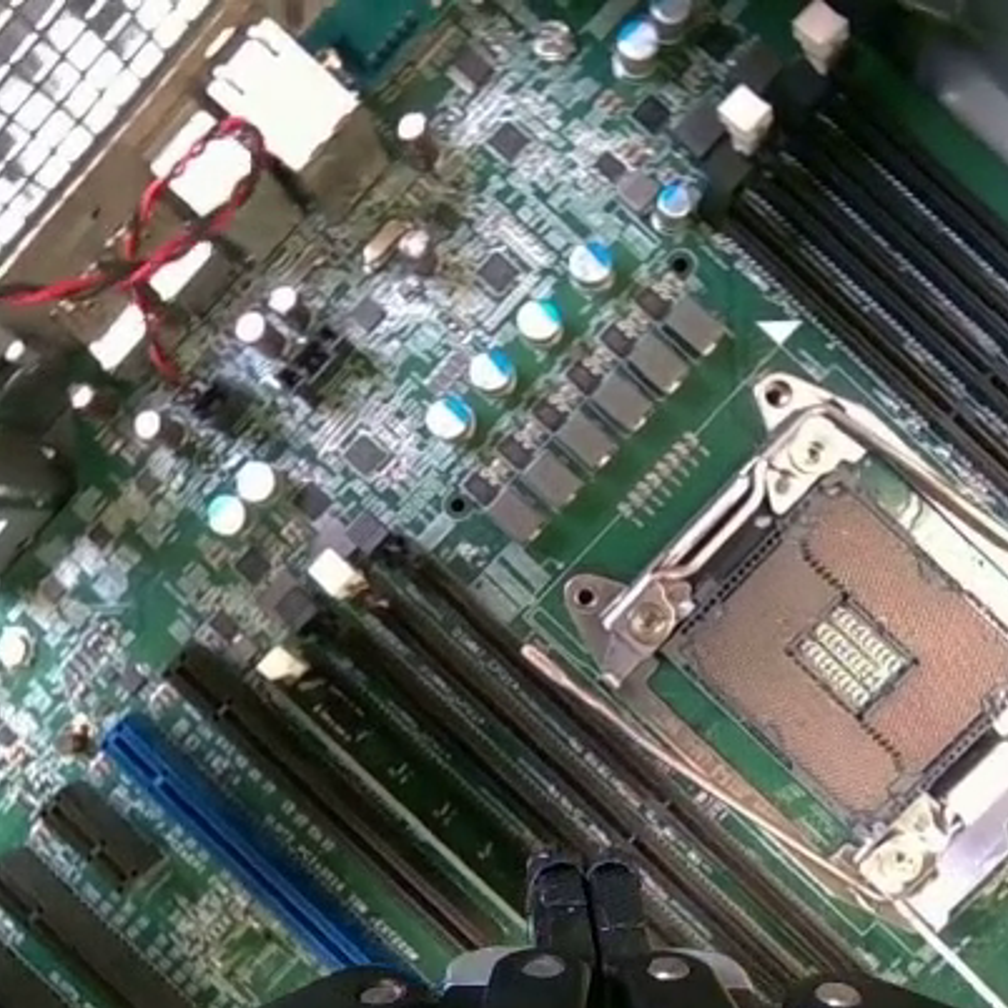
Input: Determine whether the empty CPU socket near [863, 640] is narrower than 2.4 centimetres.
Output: no
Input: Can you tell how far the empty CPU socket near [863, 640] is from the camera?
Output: 19.9 centimetres
